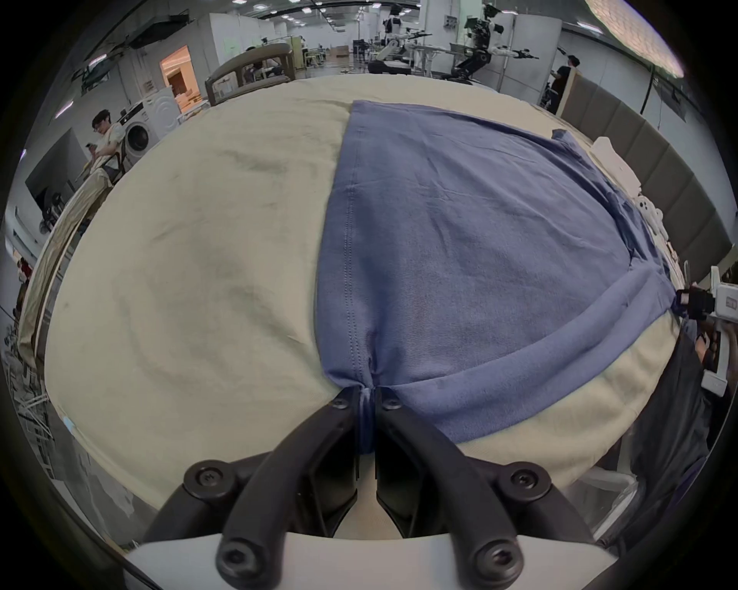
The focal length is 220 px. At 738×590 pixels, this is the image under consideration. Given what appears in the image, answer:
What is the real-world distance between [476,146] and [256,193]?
31.8 cm

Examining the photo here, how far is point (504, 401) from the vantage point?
132 mm

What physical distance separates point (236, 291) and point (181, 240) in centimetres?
10.3

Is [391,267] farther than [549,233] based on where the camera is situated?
No

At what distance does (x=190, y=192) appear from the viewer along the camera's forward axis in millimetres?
189

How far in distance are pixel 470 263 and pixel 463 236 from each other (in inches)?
1.13

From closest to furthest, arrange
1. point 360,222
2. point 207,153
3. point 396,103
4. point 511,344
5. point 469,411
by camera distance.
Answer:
point 469,411
point 511,344
point 360,222
point 207,153
point 396,103

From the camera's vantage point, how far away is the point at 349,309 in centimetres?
15.3

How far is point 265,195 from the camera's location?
0.561 feet

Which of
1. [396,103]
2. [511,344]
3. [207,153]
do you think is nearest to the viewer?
[511,344]

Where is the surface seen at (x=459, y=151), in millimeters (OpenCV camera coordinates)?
(126, -203, 246)

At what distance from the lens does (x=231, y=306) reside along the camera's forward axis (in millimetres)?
128

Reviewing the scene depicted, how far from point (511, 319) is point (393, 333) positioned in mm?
105

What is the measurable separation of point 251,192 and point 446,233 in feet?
0.620

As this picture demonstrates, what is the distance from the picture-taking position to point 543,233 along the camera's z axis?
201mm

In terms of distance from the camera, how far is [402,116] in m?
0.288

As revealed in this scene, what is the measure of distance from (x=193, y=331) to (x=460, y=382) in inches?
7.40

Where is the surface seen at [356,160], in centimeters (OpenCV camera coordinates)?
(-1.4, -15.5, 21.9)

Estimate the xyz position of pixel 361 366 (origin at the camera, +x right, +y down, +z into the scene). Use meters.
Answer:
(-0.005, 0.046, 0.136)

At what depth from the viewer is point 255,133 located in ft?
0.821

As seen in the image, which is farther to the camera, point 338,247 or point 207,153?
point 207,153

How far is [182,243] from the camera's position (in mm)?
150

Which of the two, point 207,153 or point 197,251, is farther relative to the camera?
point 207,153
